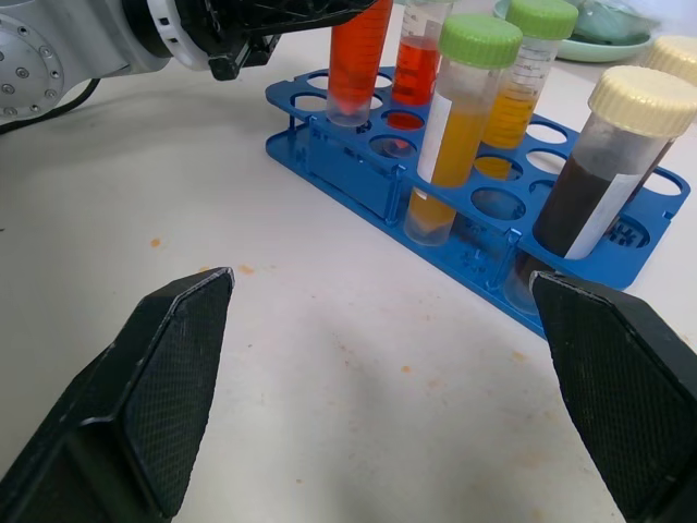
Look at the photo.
1. Tell me the distance from the camera to the surface at [625, 500]. Report lengths in m. Format: JSON
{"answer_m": 0.067}
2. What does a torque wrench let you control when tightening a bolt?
It lets you control how much turning force is applied to the bolt.
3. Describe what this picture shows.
Two black gripper fingers reach over a stained white table towards a rack holding capped tubes of red, yellow-orange and dark liquid, with part of a robot arm at the upper left.
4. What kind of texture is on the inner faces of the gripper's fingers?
They have a fine, mesh-like texture.
5. Quick one: depth of the blue rack @ [457, 233] in m? Format: JSON
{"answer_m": 0.265}
6. Need depth of the surface at [132, 20] from the camera. Report lengths in m. Format: JSON
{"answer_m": 0.236}
7. How far is the surface at [315, 411] from me, looking through this camera in m? Format: JSON
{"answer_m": 0.187}
